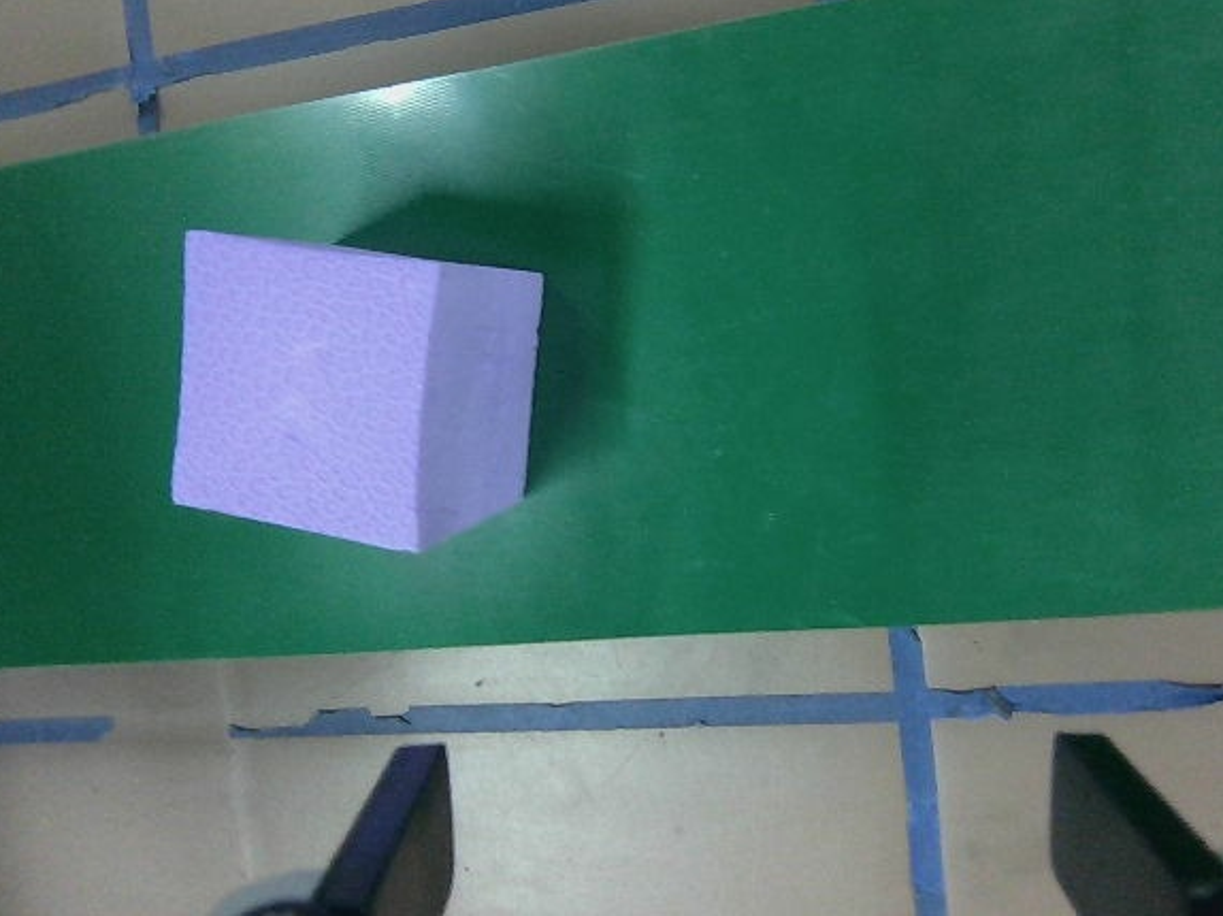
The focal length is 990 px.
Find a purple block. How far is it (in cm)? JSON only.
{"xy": [356, 388], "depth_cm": 20.3}
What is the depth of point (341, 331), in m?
0.202
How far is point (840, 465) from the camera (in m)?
0.243
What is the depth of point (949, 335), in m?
0.236
